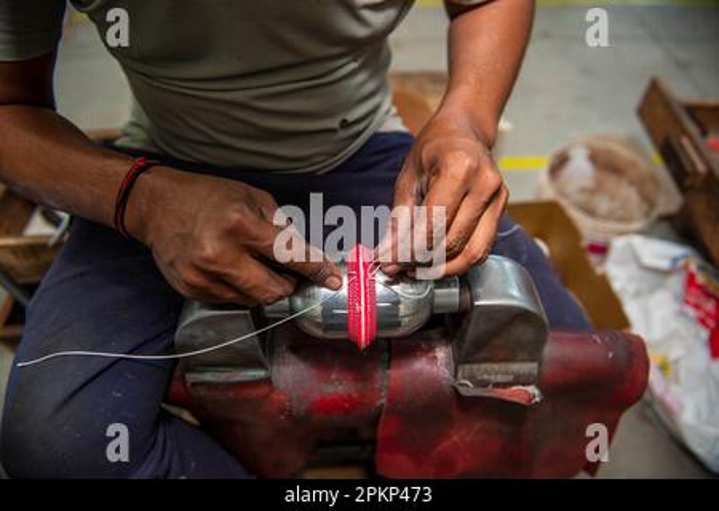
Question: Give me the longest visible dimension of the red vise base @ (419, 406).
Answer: 13.9 inches

